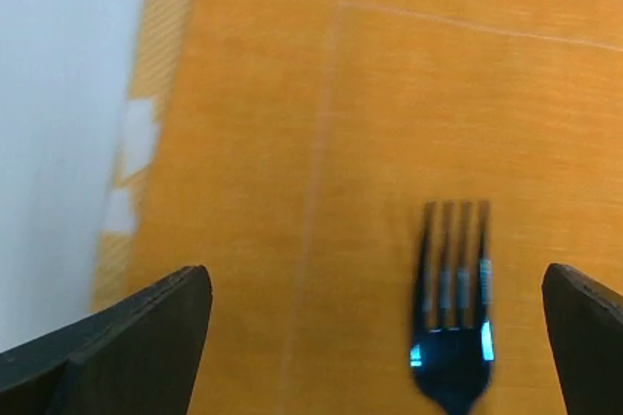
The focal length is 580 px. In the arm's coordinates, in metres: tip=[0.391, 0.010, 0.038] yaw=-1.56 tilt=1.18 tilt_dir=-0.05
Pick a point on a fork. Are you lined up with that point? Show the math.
Fork: at (454, 351)
Where the gripper would land if lowered straight down: (365, 293)
Gap right in the picture ≈ 0.026 m
Gap up in the picture ≈ -0.016 m
Picture right, in the arm's axes = (cos(yaw), sin(yaw)) = (cos(-1.56), sin(-1.56)) = (0.011, -1.000)
Picture up, in the arm's axes = (-sin(yaw), cos(yaw)) = (1.000, 0.011)
Move = gap right × picture right + gap up × picture up = 0.026 × (0.011, -1.000) + (-0.016) × (1.000, 0.011) = (-0.016, -0.026) m
Target = tip + move = (0.391, 0.010) + (-0.016, -0.026) = (0.375, -0.016) m
Distance to move = √((-0.016)² + (-0.026)²) = 0.031 m
Lined up (within 0.02 m)? 0.031 ≥ 0.02, so no
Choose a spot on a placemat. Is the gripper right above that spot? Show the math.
Placemat: at (397, 49)
Where the gripper would land if lowered straight down: (365, 293)
Gap right in the picture ≈ 0.009 m
Gap up in the picture ≈ 0.079 m
Picture right, in the arm's axes = (cos(yaw), sin(yaw)) = (cos(-1.56), sin(-1.56)) = (0.011, -1.000)
Picture up, in the arm's axes = (-sin(yaw), cos(yaw)) = (1.000, 0.011)
Move = gap right × picture right + gap up × picture up = 0.009 × (0.011, -1.000) + 0.079 × (1.000, 0.011) = (0.079, -0.008) m
Target = tip + move = (0.391, 0.010) + (0.079, -0.008) = (0.470, 0.002) m
Distance to move = √(0.079² + (-0.008)²) = 0.079 m
Lined up (within 0.02 m)? 0.079 ≥ 0.02, so no
